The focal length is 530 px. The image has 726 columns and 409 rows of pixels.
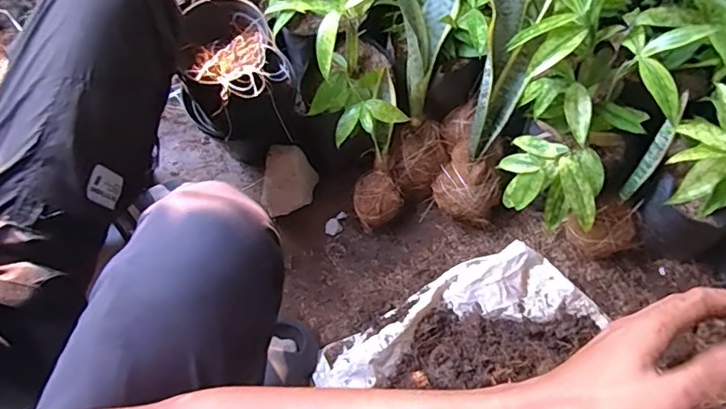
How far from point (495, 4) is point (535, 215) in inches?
13.12

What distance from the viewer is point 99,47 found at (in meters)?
0.564

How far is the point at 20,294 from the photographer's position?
1.700 ft

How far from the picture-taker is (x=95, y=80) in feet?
1.815

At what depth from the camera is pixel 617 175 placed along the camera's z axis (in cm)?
74.4

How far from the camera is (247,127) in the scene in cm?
80.5

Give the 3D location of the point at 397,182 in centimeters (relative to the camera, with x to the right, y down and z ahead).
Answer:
(5.3, -3.3, 81.6)

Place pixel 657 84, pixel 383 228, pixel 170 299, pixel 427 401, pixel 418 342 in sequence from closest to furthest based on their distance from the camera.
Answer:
pixel 427 401
pixel 170 299
pixel 657 84
pixel 418 342
pixel 383 228

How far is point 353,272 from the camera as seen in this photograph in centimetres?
83.9

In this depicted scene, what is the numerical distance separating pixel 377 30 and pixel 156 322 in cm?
63.1

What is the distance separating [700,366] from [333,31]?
1.844 ft

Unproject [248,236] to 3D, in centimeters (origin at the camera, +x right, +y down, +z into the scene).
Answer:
(-8.7, 2.4, 40.1)

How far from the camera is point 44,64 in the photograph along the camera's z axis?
1.818 ft

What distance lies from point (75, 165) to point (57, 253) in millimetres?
93

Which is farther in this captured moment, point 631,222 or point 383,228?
point 383,228

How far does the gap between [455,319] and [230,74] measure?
1.503 ft

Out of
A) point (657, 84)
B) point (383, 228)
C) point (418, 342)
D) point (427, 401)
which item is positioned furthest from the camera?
point (383, 228)

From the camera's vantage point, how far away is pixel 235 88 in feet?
2.183

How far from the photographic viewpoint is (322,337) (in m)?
0.790

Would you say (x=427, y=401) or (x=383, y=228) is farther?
(x=383, y=228)

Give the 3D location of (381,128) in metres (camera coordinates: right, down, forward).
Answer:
(0.029, -0.115, 0.806)

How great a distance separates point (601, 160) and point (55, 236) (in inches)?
27.39

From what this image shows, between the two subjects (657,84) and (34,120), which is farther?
(657,84)
